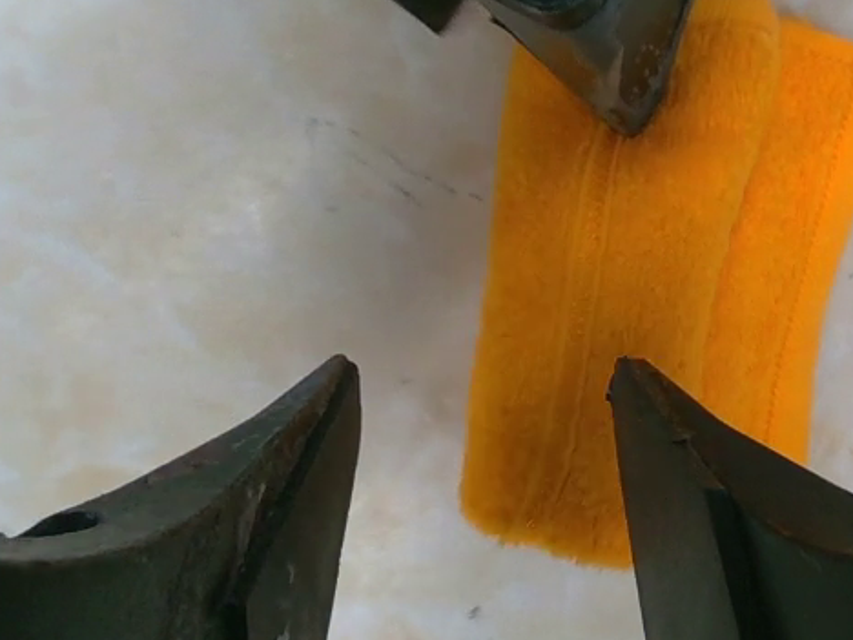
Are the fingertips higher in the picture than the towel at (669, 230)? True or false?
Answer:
False
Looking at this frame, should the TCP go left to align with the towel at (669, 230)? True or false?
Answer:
False
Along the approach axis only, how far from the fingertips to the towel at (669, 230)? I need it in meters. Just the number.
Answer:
0.042
